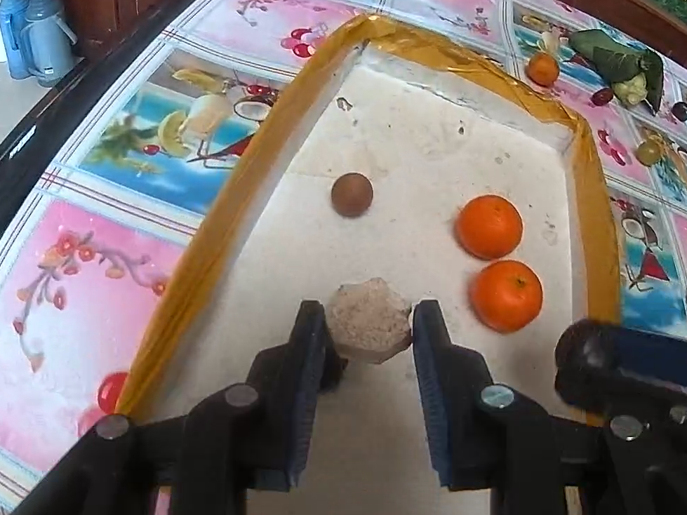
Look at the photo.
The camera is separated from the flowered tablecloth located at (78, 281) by 0.166 meters.
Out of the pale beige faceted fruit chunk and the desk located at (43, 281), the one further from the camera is the desk.
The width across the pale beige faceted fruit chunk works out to 0.022 meters.
